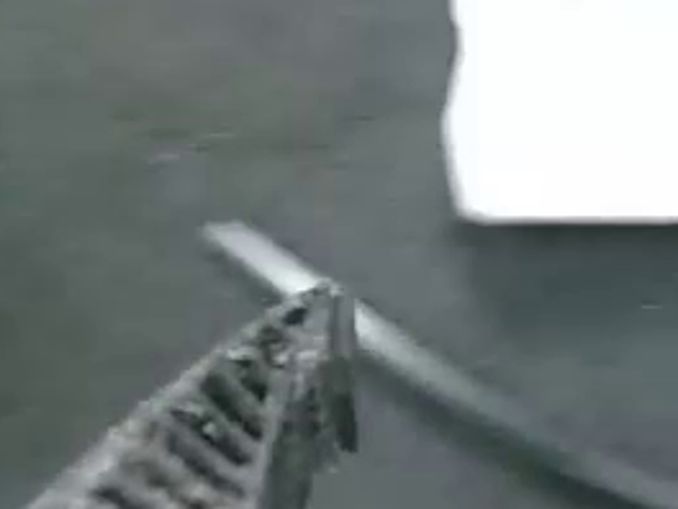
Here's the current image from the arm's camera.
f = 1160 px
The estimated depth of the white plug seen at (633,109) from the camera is 6.5 in.
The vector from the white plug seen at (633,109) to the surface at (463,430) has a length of 2.2 in.
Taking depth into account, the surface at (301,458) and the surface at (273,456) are 0.3 in apart.
